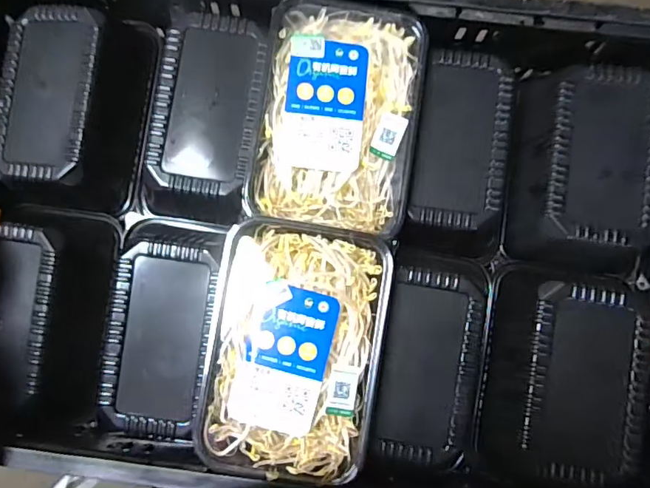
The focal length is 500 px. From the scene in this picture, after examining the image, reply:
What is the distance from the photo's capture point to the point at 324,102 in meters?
0.395

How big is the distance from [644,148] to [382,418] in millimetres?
298

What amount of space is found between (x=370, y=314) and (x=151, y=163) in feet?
0.658

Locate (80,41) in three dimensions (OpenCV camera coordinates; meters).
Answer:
(-0.198, -0.162, 0.402)

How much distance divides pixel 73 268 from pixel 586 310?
1.373 ft

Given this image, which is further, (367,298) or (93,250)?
(93,250)

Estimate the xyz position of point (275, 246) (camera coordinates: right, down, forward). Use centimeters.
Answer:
(-3.7, 0.3, 37.4)

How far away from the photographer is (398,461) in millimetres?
376

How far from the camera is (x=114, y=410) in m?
0.357

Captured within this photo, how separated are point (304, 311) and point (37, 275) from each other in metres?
0.206

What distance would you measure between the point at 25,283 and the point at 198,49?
0.741 ft

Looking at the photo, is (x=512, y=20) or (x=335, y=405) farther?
(x=512, y=20)

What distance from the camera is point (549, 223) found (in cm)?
41.5

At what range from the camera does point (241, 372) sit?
1.157 feet

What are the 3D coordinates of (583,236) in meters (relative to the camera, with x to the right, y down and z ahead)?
(0.200, -0.004, 0.408)

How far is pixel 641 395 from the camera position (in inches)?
15.16

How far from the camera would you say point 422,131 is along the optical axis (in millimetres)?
415

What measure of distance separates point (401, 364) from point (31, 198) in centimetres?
33.5

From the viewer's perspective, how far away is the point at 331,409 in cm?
35.5

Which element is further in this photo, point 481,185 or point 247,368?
point 481,185

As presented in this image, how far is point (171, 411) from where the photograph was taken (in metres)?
0.360
